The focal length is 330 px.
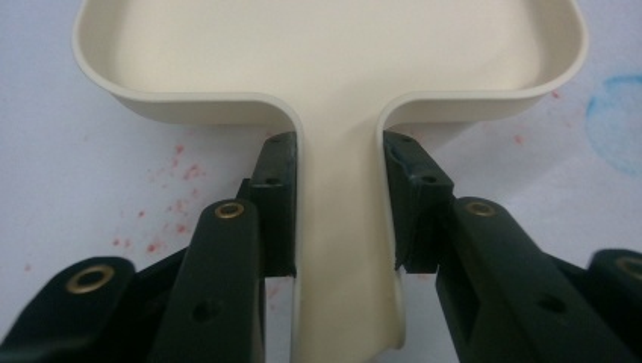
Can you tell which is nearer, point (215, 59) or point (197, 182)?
point (215, 59)

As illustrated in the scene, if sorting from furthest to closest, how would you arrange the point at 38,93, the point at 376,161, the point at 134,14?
the point at 38,93, the point at 134,14, the point at 376,161

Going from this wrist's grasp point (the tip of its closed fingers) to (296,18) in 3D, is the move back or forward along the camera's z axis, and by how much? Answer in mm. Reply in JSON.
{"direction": "forward", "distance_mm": 19}

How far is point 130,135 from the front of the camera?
16.3 cm

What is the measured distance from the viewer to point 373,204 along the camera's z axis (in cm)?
10.0

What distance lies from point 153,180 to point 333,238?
4.00 inches

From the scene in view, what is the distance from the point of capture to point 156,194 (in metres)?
0.154

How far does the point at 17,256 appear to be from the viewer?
15.1 cm

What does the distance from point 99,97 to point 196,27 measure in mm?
85

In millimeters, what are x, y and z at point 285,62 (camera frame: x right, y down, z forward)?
(-13, -43, 118)

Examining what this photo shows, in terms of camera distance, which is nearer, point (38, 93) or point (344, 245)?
point (344, 245)

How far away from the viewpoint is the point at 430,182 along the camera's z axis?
2.91 inches

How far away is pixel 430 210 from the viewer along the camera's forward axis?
0.072m

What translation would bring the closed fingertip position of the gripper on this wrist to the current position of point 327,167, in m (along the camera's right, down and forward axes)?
(-0.003, 0.000, -0.002)

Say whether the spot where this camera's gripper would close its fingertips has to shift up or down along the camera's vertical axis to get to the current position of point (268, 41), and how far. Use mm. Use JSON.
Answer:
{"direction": "up", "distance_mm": 47}

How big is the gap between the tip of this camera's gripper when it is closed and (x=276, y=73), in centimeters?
4.0

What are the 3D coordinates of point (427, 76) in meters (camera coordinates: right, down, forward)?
(0.038, -0.038, 0.117)

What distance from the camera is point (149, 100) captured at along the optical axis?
9.2cm

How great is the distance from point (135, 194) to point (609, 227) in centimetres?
20.8

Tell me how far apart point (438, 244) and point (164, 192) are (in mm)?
128

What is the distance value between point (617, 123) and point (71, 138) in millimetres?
260

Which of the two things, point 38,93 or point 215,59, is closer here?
point 215,59

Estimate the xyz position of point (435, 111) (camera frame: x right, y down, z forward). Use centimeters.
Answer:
(3.6, -2.2, 10.3)

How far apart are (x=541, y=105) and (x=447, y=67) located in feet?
0.215

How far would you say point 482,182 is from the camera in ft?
0.471

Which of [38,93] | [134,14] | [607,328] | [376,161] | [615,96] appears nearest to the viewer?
[607,328]

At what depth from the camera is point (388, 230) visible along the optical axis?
88mm
